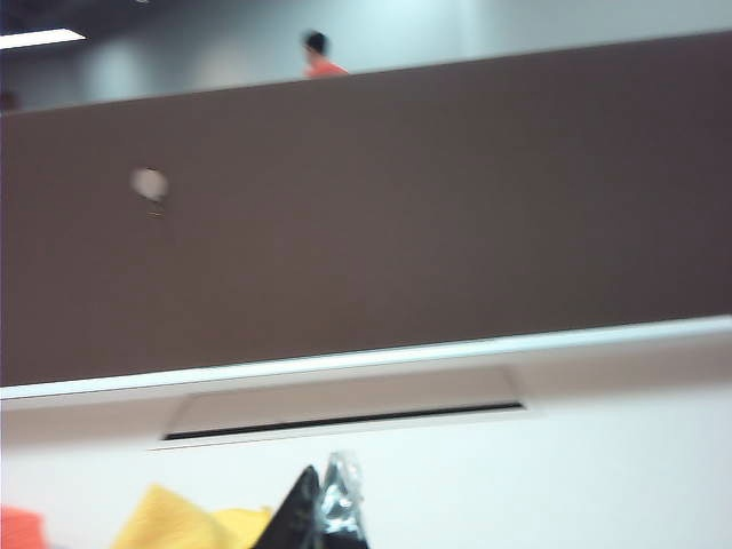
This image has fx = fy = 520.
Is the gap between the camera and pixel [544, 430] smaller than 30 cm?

Nope.

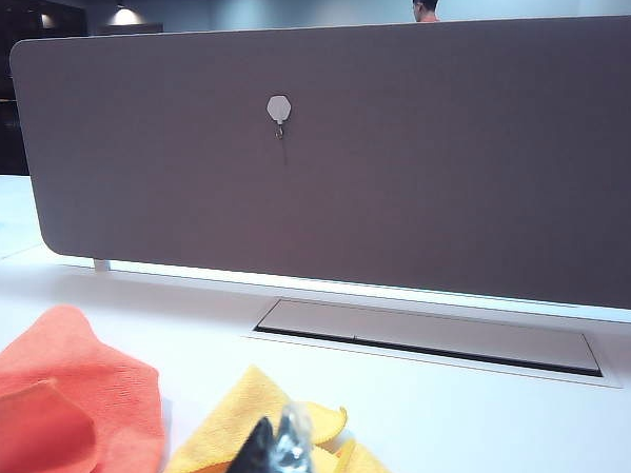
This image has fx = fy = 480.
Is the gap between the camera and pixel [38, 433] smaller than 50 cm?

Yep.

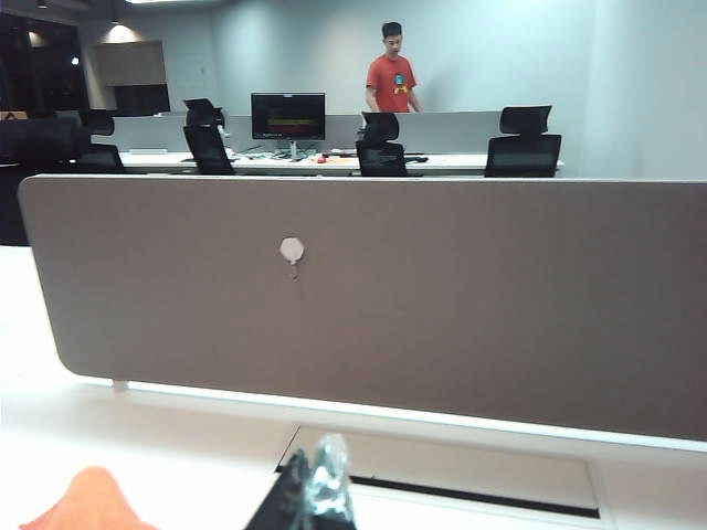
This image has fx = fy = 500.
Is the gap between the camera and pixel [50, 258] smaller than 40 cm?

Nope.

